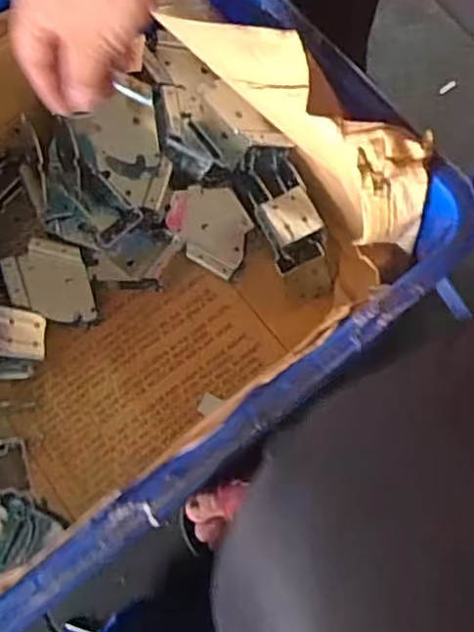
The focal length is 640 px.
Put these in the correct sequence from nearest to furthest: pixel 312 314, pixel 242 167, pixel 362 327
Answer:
pixel 362 327 < pixel 242 167 < pixel 312 314

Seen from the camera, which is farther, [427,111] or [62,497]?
[427,111]

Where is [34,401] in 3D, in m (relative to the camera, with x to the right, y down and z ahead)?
(-0.209, 0.088, 0.672)

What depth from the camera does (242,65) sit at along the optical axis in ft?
1.664

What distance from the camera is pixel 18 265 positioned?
26.01 inches

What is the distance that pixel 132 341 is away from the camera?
0.688m

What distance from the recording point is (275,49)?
1.602ft

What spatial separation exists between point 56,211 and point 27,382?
17.9 centimetres

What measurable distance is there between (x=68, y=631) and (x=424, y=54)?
75.4 centimetres

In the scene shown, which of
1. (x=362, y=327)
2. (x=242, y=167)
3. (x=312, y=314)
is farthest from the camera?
(x=312, y=314)

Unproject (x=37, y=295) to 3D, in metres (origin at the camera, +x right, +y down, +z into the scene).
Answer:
(-0.202, -0.021, 0.654)

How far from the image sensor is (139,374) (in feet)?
2.228

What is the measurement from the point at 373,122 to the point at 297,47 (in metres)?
0.088

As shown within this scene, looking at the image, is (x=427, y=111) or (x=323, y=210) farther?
(x=427, y=111)

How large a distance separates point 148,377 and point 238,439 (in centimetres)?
27.4

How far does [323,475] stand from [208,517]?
1.257 ft

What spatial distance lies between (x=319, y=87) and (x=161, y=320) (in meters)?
0.322

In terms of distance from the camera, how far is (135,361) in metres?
0.683

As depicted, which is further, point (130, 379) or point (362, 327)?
point (130, 379)

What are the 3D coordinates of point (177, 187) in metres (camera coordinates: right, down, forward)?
(-0.064, -0.139, 0.685)

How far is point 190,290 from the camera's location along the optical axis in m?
0.698

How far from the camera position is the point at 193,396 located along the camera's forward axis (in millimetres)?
669

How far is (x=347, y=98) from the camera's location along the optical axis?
46.8 centimetres
